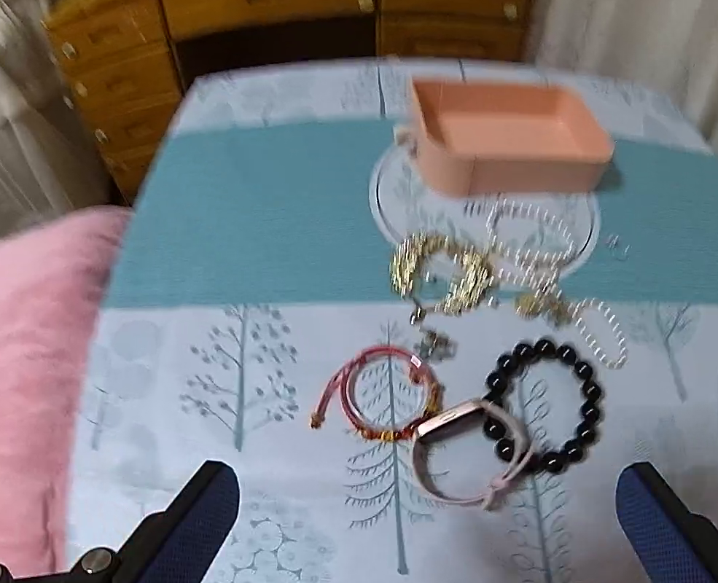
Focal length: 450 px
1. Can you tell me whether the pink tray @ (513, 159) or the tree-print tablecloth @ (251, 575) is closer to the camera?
Closer: the tree-print tablecloth
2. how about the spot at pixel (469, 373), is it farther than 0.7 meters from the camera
no
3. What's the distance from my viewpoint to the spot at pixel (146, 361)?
Estimated at 0.307 meters.
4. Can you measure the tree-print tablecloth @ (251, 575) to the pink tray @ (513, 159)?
Around 0.353 meters, point to point.
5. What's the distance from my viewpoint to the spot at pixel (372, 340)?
Maybe 0.303 meters.
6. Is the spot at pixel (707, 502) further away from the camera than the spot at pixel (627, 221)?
no
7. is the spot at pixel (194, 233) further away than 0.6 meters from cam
no
